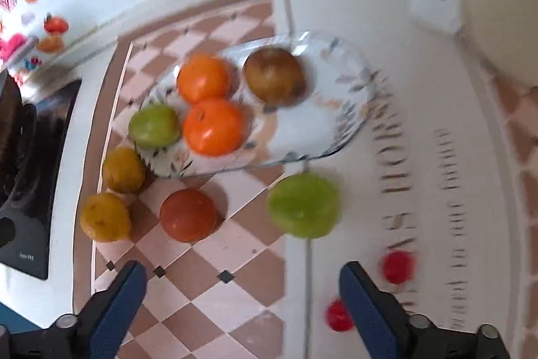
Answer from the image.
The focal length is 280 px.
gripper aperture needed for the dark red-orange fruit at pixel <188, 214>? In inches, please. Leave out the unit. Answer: 2.3
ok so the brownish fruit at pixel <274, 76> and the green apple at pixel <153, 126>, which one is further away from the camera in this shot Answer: green apple
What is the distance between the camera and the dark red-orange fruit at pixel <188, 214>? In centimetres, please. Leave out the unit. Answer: 25.4
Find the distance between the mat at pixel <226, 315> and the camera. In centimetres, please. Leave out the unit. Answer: 26.6
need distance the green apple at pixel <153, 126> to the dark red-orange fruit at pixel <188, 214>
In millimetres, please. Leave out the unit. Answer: 112
